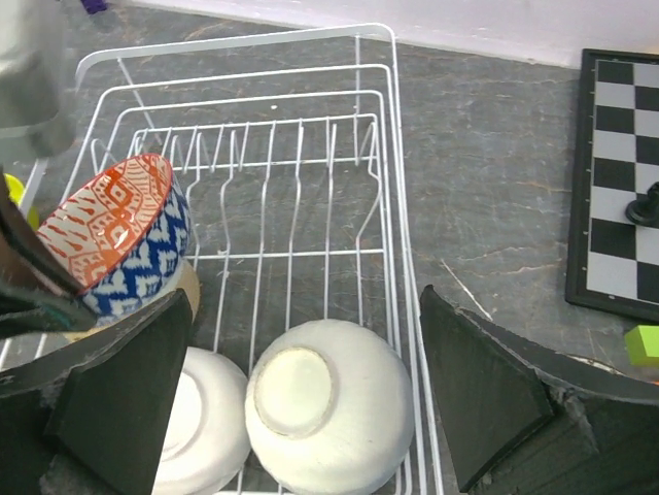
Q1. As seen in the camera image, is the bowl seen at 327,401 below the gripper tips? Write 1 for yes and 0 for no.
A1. 1.

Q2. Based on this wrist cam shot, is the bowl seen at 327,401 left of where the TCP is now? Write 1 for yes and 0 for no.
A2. 0

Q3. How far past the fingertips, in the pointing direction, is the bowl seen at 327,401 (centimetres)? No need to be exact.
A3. About 1 centimetre along the axis.

